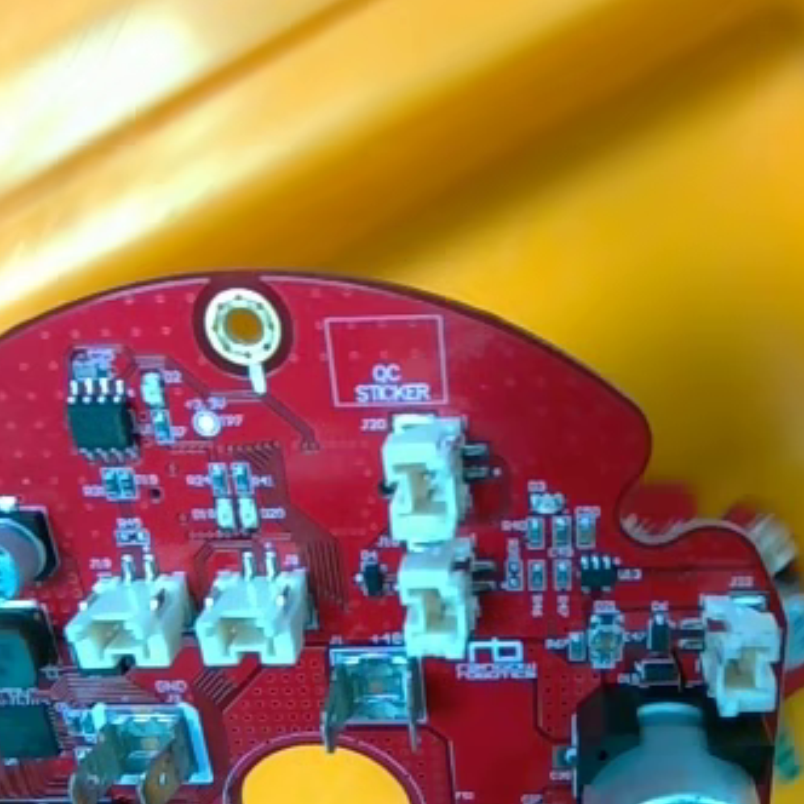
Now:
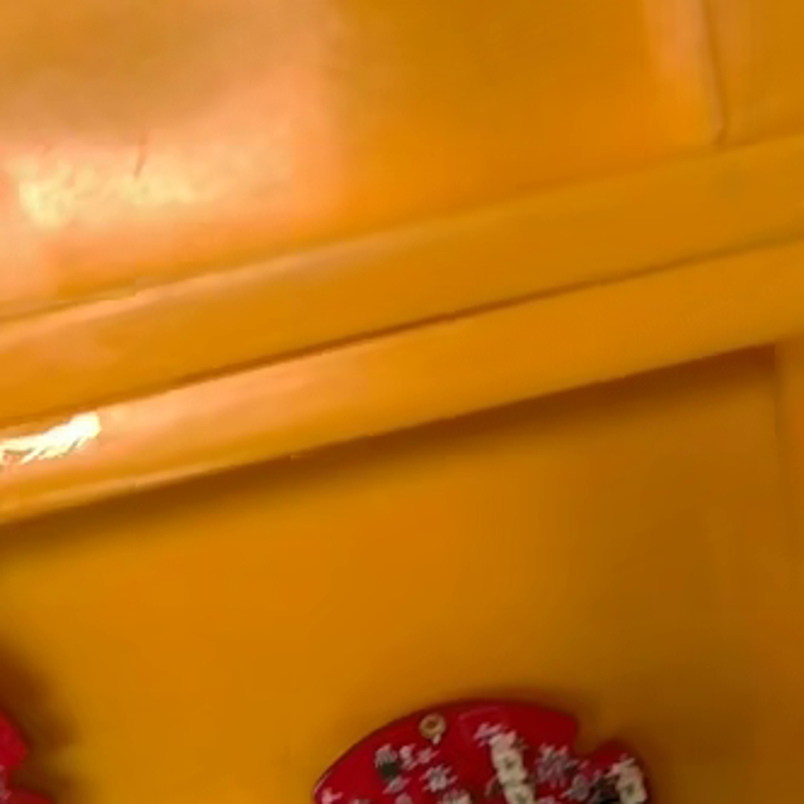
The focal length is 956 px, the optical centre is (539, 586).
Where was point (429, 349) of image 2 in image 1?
[418, 13]
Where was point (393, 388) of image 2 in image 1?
[389, 74]
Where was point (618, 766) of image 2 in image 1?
[752, 534]
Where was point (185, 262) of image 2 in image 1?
hidden
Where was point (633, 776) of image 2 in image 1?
[771, 540]
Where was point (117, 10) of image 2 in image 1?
out of view
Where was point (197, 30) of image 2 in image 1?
out of view
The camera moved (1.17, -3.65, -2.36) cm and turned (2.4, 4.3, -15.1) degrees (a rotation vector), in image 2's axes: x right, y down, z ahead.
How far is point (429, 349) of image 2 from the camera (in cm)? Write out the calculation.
Same point in image 1: (418, 13)
Lens distortion: small
Without the rotation = (418, 13) rotated by (-2.4, -4.3, 15.1) degrees = (495, 42)
Shift in y = 42 - 349 = -307 px
Pixels from centre = 42 - 586 = -544 px
Depth = (focal length * move down - pixels from centre * move ahead) / shift = (956 * (-3.65) - (-544) * (-2.36)) / (-307) = (-3489.4 - 1283.84) / (-307) = -4773.24 / (-307) = 15.5 cm
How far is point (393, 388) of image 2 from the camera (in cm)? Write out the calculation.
Same point in image 1: (389, 74)
Lens distortion: small
Without the rotation = (389, 74) rotated by (-2.4, -4.3, 15.1) degrees = (452, 89)
Shift in y = 89 - 388 = -299 px
Pixels from centre = 89 - 586 = -497 px
Depth = (focal length * move down - pixels from centre * move ahead) / shift = (956 * (-3.65) - (-497) * (-2.36)) / (-299) = (-3489.4 - 1172.92) / (-299) = -4662.32 / (-299) = 15.6 cm
